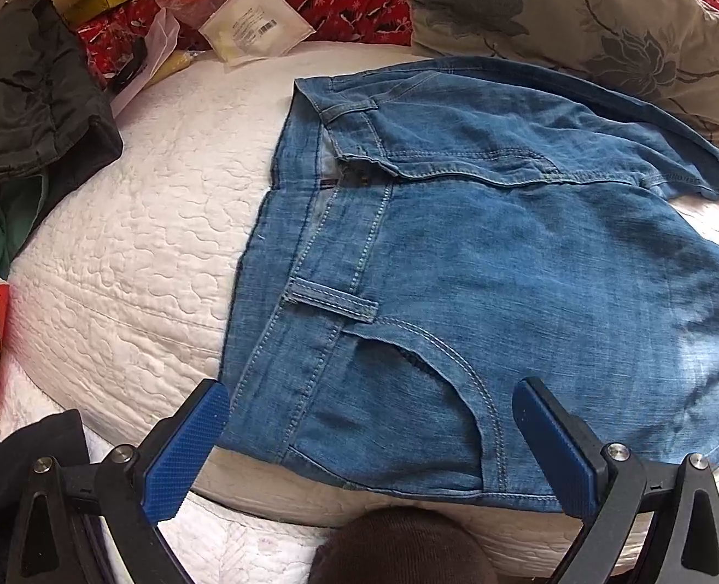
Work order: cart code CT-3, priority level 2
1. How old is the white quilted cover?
Can't tell from the photo.
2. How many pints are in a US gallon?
There are 8 pints in a US gallon.
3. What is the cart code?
The cart code is CT-3.
4. Please report the distance between the lens and the jeans at x=496, y=274. (Unit: inches)
The jeans at x=496, y=274 sit about 7.0 inches away.
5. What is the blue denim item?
It is a pair of jeans.
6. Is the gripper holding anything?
No, its jaws are open.
7. In this picture, how far from the camera is the surface at x=494, y=462 (inches)?
About 6.0 inches from the camera.
8. Which is the more faraway one, the surface at x=245, y=97 or the surface at x=280, y=358?
The farther one is the surface at x=245, y=97.
